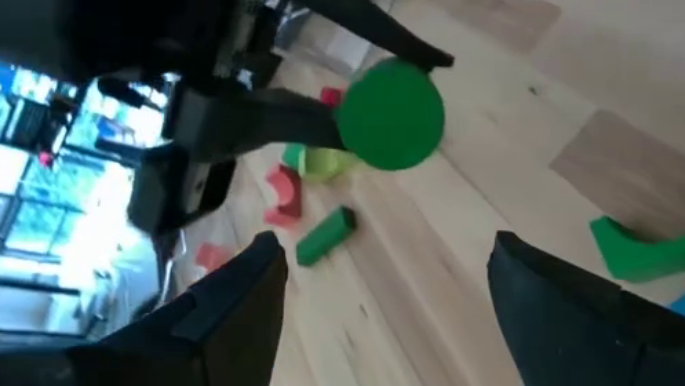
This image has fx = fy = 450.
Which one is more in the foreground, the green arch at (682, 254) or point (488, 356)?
the green arch at (682, 254)

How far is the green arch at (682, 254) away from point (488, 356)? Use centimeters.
about 12.8 cm

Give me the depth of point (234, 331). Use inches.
about 2.8 in

